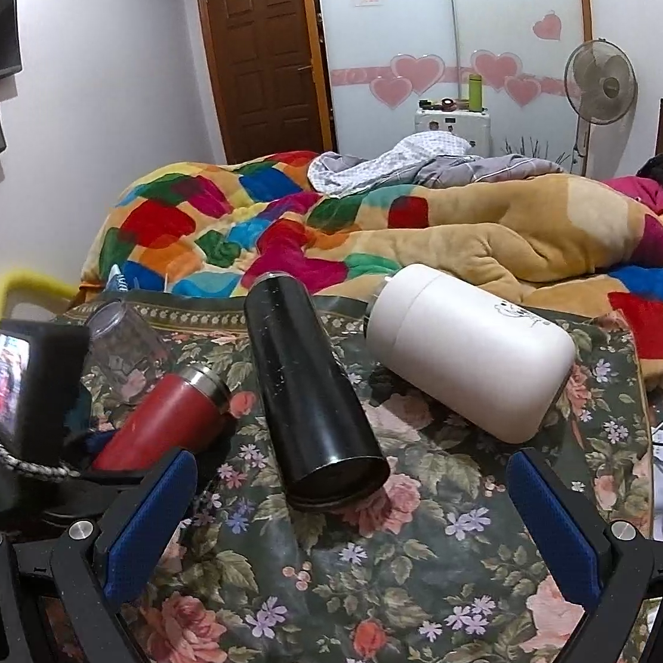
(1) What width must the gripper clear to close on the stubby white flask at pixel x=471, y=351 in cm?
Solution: around 7.7 centimetres
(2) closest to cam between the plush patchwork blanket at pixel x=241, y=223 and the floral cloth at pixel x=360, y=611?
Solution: the floral cloth
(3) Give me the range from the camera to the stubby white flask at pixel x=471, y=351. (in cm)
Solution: around 20.7 centimetres
